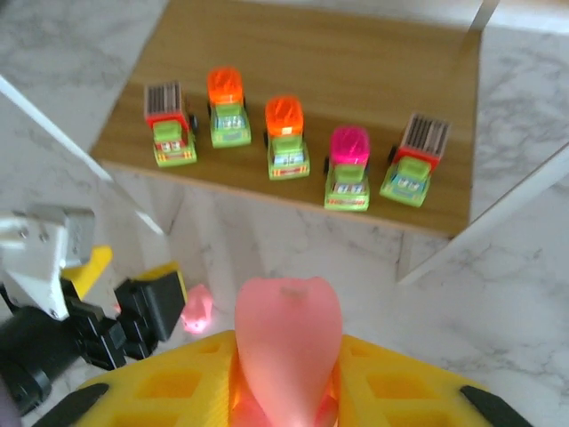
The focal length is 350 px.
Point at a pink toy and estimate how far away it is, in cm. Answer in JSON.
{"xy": [287, 318], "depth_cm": 8.2}
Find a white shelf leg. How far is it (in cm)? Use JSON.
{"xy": [552, 171], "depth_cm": 14.3}
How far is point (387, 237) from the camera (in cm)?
40.6
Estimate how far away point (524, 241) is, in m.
0.396
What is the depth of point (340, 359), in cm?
7.5
